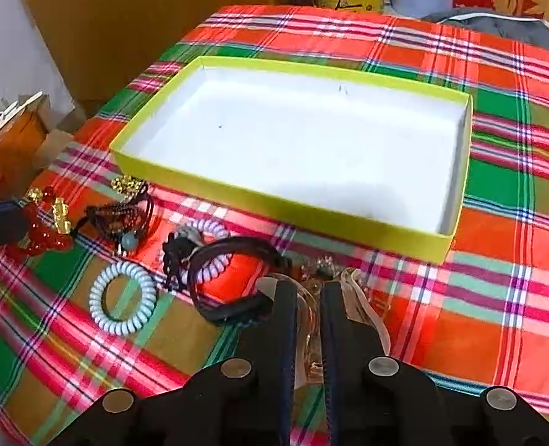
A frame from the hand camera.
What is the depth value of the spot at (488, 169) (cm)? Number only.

26.8

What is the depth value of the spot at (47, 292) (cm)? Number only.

26.7

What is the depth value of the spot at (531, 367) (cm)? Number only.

17.8

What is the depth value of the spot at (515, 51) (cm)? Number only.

35.7

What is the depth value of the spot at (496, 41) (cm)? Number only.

37.3

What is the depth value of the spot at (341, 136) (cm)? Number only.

31.0

